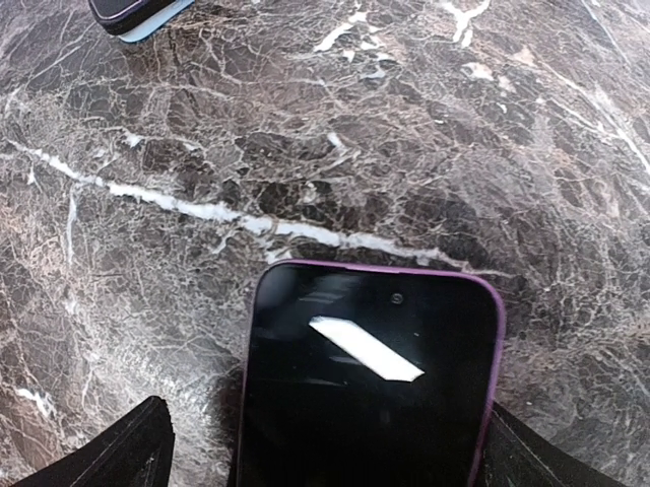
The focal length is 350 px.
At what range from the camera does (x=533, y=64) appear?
0.467 ft

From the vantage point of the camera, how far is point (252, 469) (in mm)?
99

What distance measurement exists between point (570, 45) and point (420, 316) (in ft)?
0.629

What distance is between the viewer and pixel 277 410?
10.1 cm

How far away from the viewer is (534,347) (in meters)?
0.114

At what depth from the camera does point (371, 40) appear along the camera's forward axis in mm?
148

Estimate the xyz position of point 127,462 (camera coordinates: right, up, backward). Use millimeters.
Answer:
(-50, -58, -71)

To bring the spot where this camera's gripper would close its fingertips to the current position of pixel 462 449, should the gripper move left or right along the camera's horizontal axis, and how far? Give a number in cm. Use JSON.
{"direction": "right", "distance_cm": 4.4}

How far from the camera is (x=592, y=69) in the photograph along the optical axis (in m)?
0.141

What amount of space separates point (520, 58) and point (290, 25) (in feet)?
0.398

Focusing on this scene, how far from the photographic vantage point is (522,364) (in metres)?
0.113

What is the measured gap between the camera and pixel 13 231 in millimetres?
138

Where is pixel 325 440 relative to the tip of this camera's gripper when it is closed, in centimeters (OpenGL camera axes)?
(0.3, -0.8, -0.2)

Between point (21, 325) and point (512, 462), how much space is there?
0.679 ft

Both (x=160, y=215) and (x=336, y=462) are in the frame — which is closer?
(x=336, y=462)

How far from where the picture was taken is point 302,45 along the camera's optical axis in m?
0.150

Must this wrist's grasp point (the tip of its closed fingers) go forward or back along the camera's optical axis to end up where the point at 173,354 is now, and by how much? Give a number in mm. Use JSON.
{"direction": "forward", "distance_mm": 28}

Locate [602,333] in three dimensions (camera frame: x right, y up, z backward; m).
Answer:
(0.124, -0.038, -0.112)

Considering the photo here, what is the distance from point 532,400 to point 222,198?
0.148m

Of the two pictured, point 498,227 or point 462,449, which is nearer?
point 462,449

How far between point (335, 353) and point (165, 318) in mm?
69

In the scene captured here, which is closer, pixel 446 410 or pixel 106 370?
pixel 446 410

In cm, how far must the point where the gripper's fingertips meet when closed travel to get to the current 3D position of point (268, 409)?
1.7

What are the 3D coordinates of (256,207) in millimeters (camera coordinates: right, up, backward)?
(-23, 14, -132)
